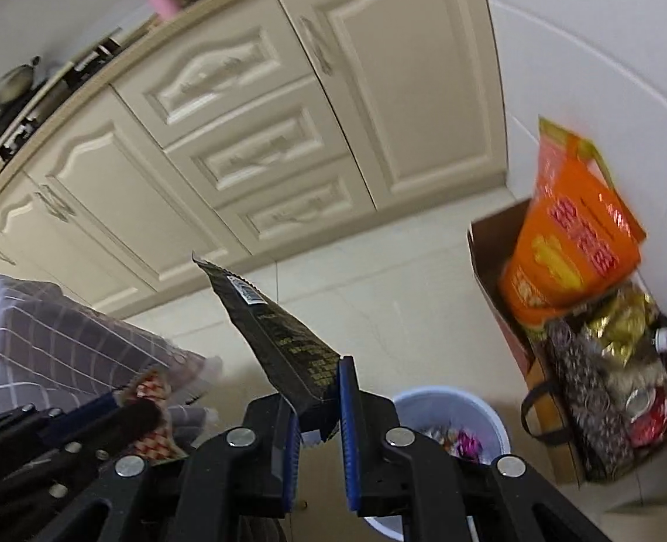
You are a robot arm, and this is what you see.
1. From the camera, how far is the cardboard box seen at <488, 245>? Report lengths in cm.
77.9 centimetres
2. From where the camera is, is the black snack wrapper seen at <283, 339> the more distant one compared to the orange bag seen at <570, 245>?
nope
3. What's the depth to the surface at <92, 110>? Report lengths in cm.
63.4 centimetres
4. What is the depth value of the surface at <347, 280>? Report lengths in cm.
102.2 centimetres
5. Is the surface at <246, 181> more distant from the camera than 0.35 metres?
yep
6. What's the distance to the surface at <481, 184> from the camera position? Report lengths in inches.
38.5 inches
